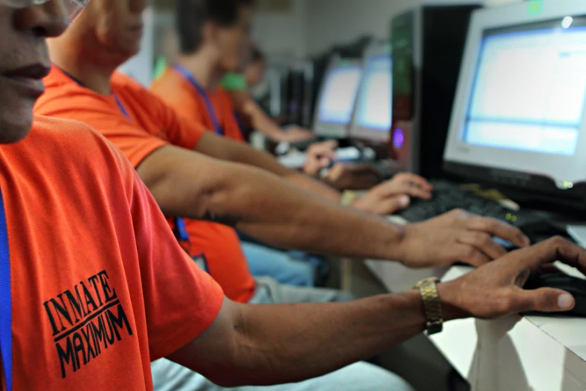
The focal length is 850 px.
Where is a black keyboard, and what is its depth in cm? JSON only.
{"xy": [467, 203], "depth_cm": 151.4}
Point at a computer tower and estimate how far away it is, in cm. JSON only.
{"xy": [425, 82], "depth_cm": 188.5}
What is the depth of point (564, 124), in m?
1.416
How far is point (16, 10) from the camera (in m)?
0.868
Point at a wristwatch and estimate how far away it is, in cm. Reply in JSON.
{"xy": [431, 304], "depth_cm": 113.1}
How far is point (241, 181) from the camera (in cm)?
132.4
